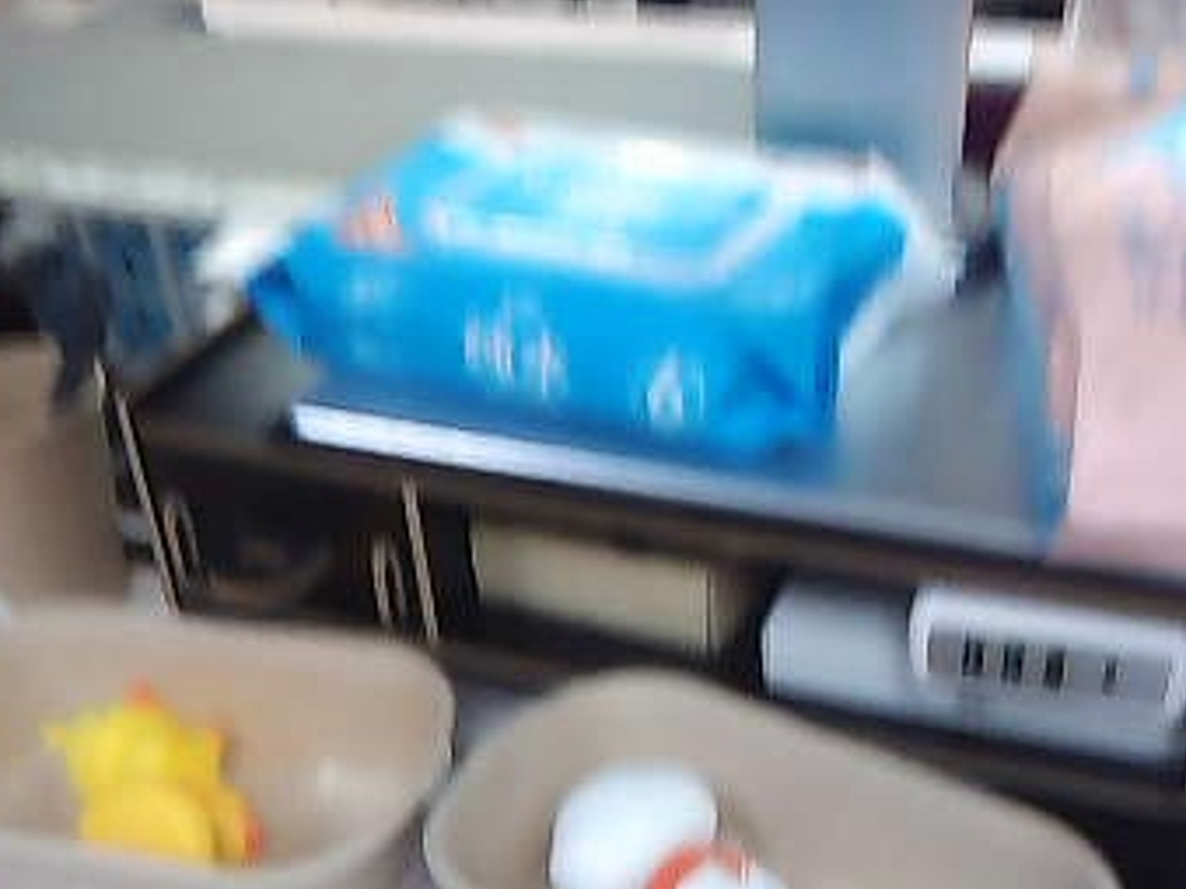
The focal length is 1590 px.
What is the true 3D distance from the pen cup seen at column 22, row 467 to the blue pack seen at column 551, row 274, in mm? The distance is about 221 mm.
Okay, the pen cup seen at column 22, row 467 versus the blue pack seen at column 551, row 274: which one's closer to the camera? Looks like the blue pack.
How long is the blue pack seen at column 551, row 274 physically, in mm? About 184 mm, I think.
